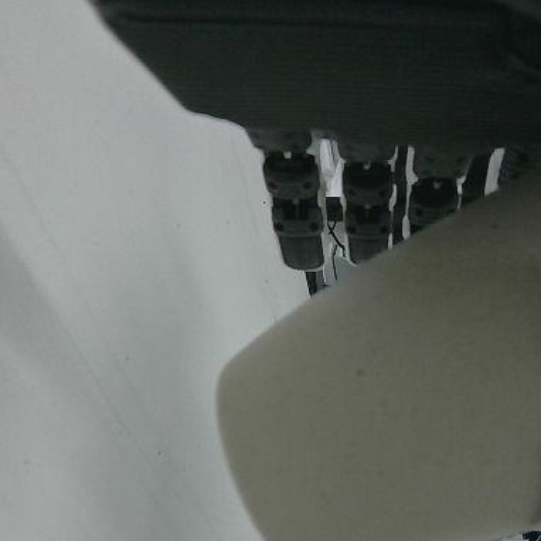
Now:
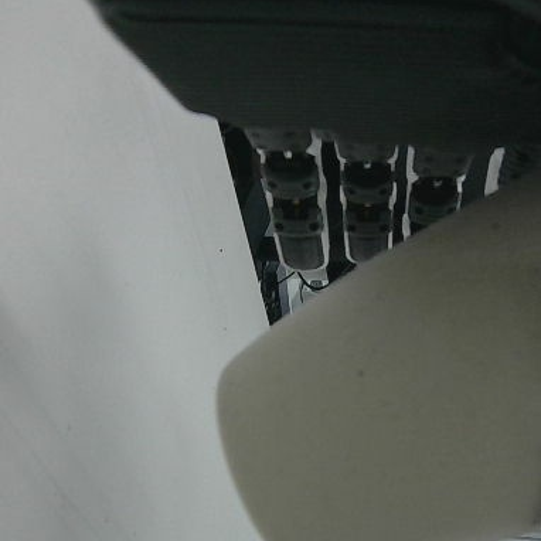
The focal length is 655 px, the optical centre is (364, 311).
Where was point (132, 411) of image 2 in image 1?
[181, 348]
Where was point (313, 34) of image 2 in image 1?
on the gripper
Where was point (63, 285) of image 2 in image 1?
[121, 215]
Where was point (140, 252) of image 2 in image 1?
[191, 192]
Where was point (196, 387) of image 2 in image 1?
[239, 333]
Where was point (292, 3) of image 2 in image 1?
on the gripper
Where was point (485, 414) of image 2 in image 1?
moved
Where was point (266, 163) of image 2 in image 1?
on the gripper
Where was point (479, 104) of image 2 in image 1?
on the gripper
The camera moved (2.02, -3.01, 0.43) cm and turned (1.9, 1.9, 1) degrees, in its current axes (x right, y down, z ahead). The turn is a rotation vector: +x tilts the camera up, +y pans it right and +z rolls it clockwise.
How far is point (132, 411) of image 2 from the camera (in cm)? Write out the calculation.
Same point in image 1: (181, 348)
Lens distortion: small
With the camera's turn undone = (181, 348) rotated by (-1.9, -1.9, -1) degrees = (158, 374)
Shift in y = 374 - 411 = -37 px
Pixels from centre = 374 - 311 = 63 px
Depth = (focal length × move down - pixels from centre × move ahead) / shift = (655 × (-3.01) - 63 × 0.43) / (-37) = (-1971.55 - 27.09) / (-37) = -1998.64 / (-37) = 54.0 cm
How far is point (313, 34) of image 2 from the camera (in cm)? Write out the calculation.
Same point in image 1: it moves with the camera, so can't triangulate
Depth by eye ≈ 7.7 cm
